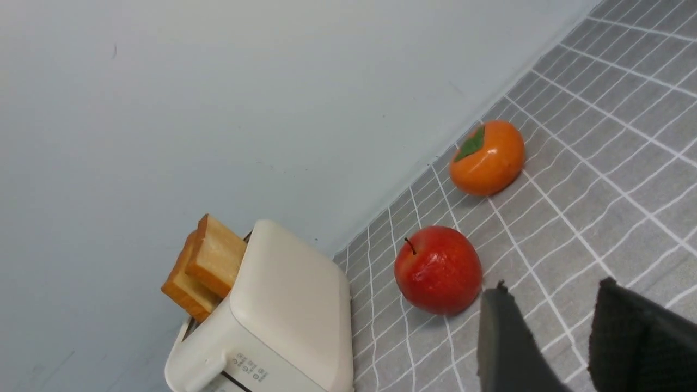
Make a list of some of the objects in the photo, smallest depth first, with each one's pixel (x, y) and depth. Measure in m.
- red apple: [438, 270]; 0.444 m
- white toaster: [283, 324]; 0.488 m
- bread slice: [199, 301]; 0.501 m
- orange persimmon: [493, 156]; 0.532 m
- bread slice: [218, 253]; 0.535 m

